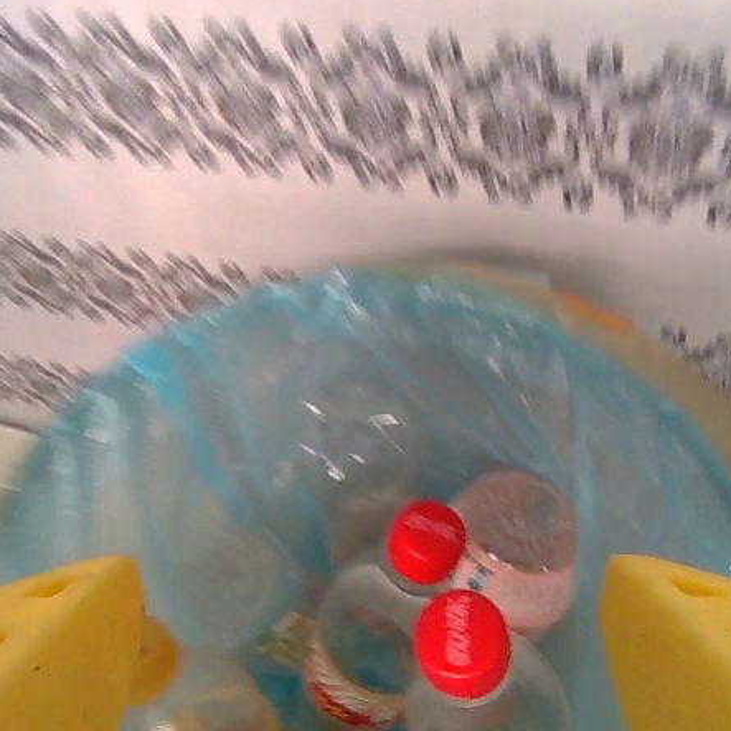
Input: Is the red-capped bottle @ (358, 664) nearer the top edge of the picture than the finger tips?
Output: No.
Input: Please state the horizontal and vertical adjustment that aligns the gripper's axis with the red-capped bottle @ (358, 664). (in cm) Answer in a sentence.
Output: Move 0.4 centimeters to the left and 18.4 centimeters down to align with the red-capped bottle @ (358, 664).
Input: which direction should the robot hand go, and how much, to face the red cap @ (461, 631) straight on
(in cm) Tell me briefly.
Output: 2.8 centimeters to the right and 9.5 centimeters down.
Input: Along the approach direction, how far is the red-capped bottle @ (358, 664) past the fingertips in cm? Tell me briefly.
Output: Roughly 13.0 centimeters.
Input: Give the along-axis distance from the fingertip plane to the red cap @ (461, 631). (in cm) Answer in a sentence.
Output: The red cap @ (461, 631) is 7.2 centimeters ahead.
